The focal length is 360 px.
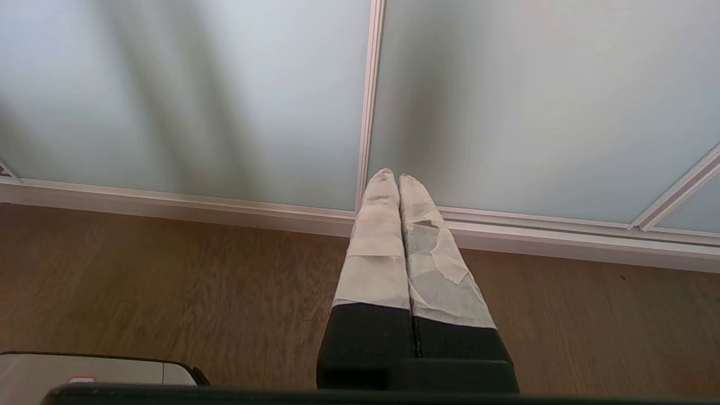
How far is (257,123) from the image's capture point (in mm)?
646

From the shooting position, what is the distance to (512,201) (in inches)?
30.42

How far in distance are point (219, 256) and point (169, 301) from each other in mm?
136

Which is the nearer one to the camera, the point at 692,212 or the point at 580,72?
the point at 580,72

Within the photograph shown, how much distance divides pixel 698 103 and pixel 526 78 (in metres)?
0.28

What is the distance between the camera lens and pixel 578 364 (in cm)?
73.5

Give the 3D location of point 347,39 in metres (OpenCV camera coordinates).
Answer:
(-0.019, -0.239, 0.530)

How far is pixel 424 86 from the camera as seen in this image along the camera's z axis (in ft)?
1.91

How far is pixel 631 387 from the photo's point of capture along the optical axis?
2.353 feet

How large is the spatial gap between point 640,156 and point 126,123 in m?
0.95

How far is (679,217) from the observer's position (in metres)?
0.79

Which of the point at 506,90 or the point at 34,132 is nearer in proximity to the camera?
the point at 506,90

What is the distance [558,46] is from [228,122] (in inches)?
21.29

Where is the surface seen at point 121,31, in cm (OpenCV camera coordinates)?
(-35.2, -25.0, 52.6)

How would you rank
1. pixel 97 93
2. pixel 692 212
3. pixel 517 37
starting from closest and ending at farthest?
pixel 517 37
pixel 97 93
pixel 692 212

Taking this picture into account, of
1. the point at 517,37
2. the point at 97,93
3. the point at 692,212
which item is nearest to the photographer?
the point at 517,37

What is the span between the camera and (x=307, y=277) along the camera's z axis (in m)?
0.81

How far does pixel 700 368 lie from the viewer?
0.76m

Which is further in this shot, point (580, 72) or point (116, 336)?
point (116, 336)

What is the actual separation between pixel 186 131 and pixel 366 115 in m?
0.34

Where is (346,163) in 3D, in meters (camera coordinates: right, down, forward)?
(-0.029, -0.078, 0.735)

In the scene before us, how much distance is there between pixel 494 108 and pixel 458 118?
0.06 m

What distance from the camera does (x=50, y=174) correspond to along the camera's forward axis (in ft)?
2.67
